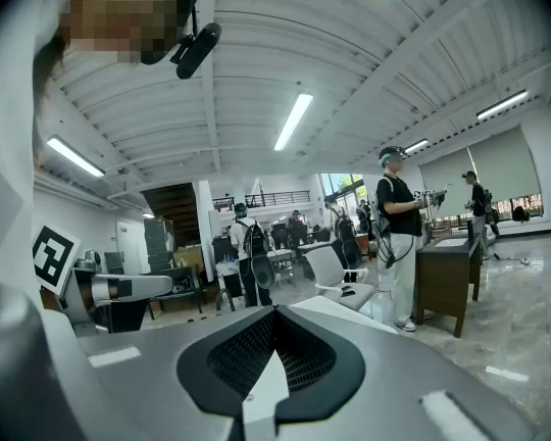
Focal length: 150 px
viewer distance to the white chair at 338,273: 5 ft
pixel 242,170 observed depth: 11 ft
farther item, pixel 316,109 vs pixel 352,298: pixel 316,109
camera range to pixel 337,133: 9 ft
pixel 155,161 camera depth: 8 ft
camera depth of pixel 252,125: 7 ft
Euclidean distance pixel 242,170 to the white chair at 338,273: 9 ft
